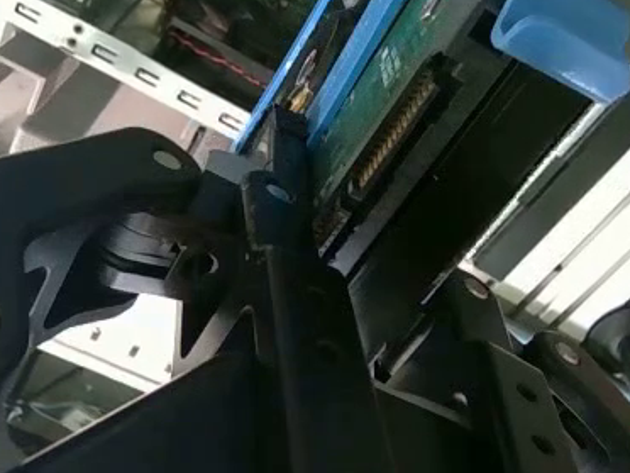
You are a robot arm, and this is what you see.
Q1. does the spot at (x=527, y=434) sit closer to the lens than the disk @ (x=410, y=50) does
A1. Yes.

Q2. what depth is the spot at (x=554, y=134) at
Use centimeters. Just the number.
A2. 10.6

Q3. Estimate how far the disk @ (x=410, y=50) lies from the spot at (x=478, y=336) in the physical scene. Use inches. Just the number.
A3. 2.0

